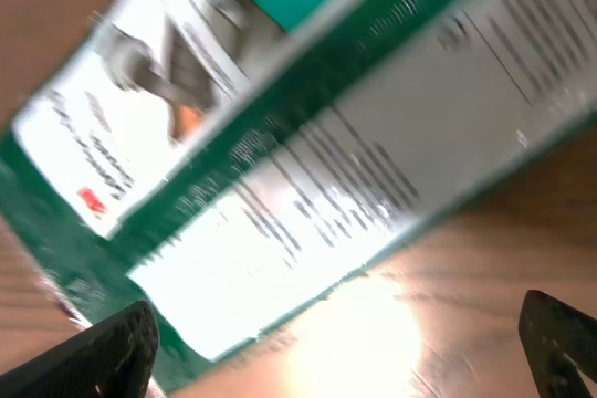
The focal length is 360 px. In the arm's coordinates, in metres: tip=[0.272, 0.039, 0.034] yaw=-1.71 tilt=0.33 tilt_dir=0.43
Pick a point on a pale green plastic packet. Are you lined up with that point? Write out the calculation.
Pale green plastic packet: at (323, 178)
Going straight down, the gripper lands at: (349, 277)
Offset right in the image ≈ -0.008 m
Offset up in the image ≈ 0.036 m
Image right, in the arm's axes = (cos(yaw), sin(yaw)) = (cos(-1.71), sin(-1.71)) = (-0.139, -0.990)
Image up, in the arm's axes = (-sin(yaw), cos(yaw)) = (0.990, -0.139)
Move = offset right × image right + offset up × image up = -0.008 × (-0.139, -0.990) + 0.036 × (0.990, -0.139) = (0.037, 0.003) m
New position = tip + move = (0.272, 0.039) + (0.037, 0.003) = (0.309, 0.042) m
Length of the move = √(0.037² + 0.003²) = 0.037 m
Lined up (within 0.02 m)? 0.037 ≥ 0.02, so no
